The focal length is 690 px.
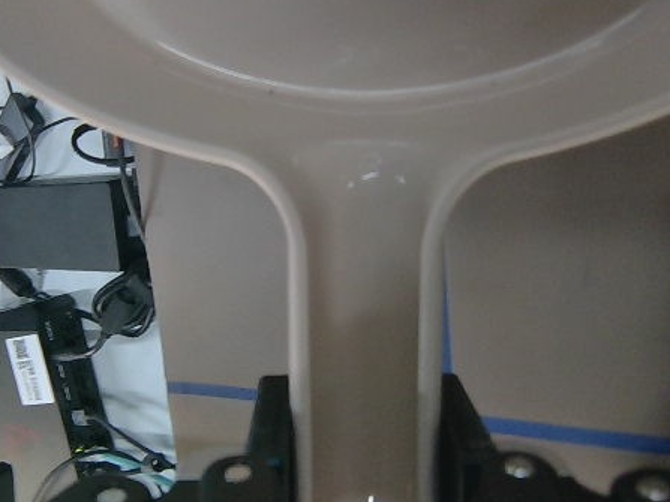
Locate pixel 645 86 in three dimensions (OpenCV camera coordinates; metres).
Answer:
(0.062, -0.033, 0.141)

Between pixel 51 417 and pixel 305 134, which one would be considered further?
pixel 51 417

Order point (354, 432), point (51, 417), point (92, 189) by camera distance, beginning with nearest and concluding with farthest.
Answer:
point (354, 432) < point (92, 189) < point (51, 417)

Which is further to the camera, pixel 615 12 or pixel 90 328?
pixel 90 328

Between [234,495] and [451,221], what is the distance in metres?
0.238

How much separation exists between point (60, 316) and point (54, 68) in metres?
0.610

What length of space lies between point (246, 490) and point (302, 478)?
0.036 m

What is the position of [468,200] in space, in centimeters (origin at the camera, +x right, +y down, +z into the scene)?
(6.0, -2.3, 31.6)

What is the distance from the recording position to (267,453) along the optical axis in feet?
0.395

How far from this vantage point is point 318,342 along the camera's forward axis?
0.452ft

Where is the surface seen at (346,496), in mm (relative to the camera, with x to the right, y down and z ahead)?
(2, 49, 137)

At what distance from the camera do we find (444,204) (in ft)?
0.448

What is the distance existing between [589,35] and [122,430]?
2.205ft

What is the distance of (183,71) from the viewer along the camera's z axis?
17.0 centimetres

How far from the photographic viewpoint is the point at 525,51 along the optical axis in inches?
6.56

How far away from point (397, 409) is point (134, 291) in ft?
1.815

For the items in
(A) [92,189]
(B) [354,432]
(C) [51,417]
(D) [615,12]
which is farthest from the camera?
(C) [51,417]

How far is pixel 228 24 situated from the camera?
0.171m

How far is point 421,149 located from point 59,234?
1.947 feet

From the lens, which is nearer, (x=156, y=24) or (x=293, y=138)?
(x=293, y=138)

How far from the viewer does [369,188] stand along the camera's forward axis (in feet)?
0.457

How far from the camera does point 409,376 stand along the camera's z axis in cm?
13.6

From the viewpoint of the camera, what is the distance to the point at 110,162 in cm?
62.7
